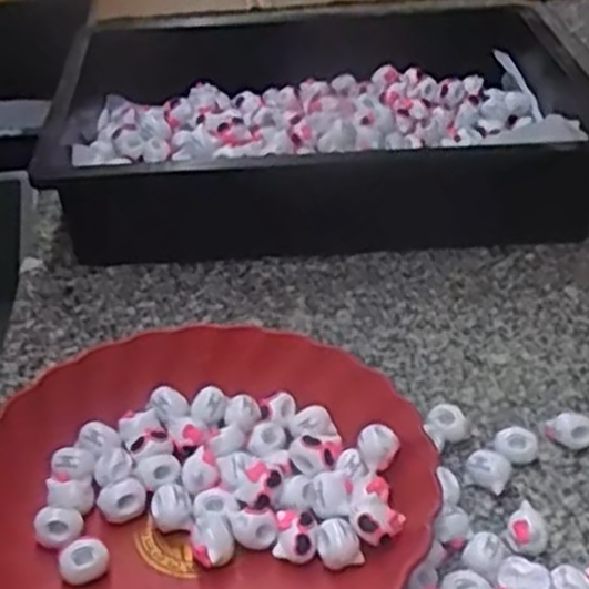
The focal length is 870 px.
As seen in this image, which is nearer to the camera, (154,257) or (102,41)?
(154,257)

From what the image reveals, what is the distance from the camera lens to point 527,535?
455 mm

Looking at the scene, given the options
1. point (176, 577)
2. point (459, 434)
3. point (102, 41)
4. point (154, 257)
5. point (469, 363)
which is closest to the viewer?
point (176, 577)

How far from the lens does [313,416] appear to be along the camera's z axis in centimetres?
50.5

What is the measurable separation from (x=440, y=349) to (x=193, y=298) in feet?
0.605

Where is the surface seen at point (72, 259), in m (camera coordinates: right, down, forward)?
(-0.175, -0.028, 0.686)

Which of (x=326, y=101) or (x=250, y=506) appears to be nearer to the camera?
(x=250, y=506)

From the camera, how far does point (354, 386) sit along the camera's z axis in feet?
1.669

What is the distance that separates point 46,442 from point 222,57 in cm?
52.7

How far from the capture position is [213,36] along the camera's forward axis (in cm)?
87.4

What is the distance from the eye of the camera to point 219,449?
1.607 feet

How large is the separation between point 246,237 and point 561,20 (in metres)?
0.591

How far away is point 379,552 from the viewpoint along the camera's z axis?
0.442 m

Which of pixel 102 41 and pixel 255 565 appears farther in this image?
pixel 102 41

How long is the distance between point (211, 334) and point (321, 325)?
4.38 inches

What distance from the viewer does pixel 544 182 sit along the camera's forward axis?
65.8 cm

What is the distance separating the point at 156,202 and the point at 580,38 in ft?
2.013

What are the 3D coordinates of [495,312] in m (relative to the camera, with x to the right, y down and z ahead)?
(0.144, 0.013, 0.633)

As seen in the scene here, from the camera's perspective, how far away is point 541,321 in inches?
24.51

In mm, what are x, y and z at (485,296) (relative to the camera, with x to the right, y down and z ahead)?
(139, 2, 646)

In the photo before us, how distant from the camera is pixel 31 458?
1.541 feet

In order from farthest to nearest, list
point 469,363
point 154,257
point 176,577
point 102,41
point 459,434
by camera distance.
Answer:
point 102,41 > point 154,257 > point 469,363 > point 459,434 > point 176,577

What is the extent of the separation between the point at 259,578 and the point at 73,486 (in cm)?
11.3
